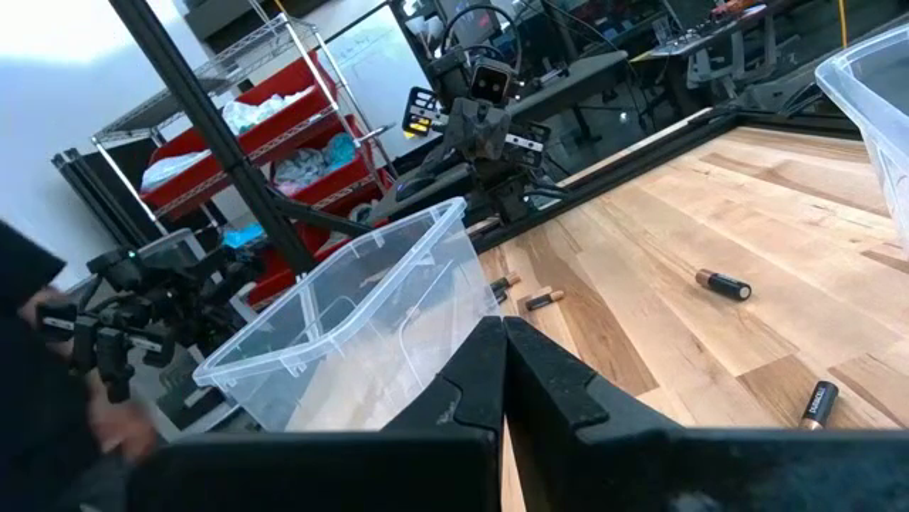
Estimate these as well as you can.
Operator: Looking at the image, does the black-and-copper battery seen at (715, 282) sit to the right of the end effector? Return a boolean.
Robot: true
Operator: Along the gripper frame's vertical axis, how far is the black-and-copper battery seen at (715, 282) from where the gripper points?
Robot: 3.8 inches down
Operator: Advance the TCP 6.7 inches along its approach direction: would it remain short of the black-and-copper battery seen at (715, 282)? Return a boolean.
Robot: true
